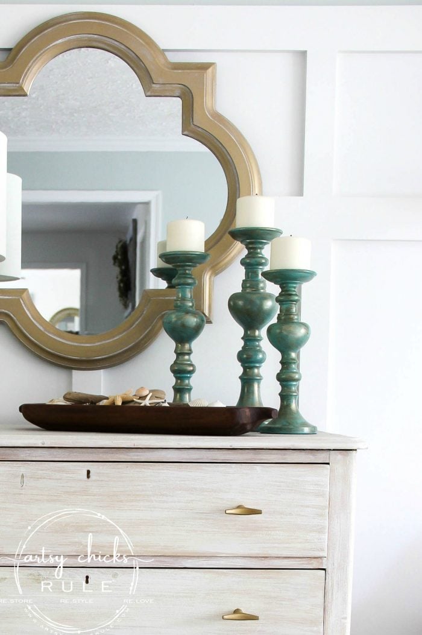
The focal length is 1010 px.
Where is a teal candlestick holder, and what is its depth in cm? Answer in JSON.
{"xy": [252, 310], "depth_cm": 195.0}
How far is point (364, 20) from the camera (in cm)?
225.2
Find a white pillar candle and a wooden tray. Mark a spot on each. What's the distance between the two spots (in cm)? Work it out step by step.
White pillar candle: pixel (290, 253), depth ≈ 193.9 cm
Wooden tray: pixel (146, 418), depth ≈ 180.6 cm
Difference across the image ≈ 40.3 cm
Depth difference = 193.9 - 180.6 = 13.3 cm
Distance = √(difference across the image² + depth difference²) = √(40.3² + 13.3²) = 42.4 cm
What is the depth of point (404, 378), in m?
2.25
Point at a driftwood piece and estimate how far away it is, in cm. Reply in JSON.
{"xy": [82, 397], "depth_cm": 194.8}
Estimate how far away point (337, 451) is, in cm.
176.6
